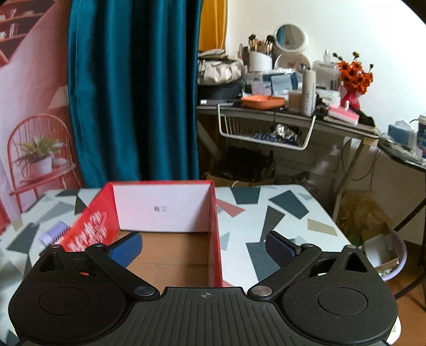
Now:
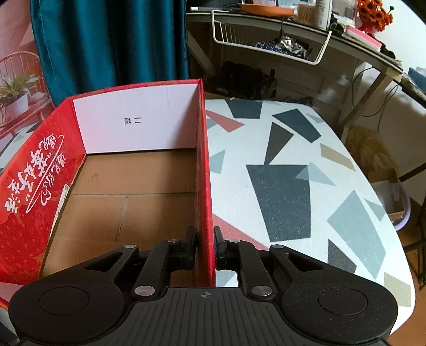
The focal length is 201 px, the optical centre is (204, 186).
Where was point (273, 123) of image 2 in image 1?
[268, 206]
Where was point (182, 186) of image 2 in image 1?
[198, 259]
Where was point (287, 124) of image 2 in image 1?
[280, 206]
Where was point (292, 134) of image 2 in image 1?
[284, 214]
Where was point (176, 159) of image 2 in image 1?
[193, 240]
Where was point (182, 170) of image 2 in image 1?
[198, 247]
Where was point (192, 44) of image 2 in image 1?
[201, 131]
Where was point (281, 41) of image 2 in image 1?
[275, 130]
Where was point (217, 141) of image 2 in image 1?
[224, 224]
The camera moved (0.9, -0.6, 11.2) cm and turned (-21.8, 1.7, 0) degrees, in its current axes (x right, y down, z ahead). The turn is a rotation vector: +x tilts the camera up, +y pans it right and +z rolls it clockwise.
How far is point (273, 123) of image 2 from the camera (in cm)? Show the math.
Same point in image 1: (268, 206)
Lens distortion: too large to triangulate
Depth ~ 44.0 cm
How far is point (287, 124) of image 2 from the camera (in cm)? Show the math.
Same point in image 1: (280, 206)
Lens distortion: too large to triangulate
Depth ~ 44.0 cm
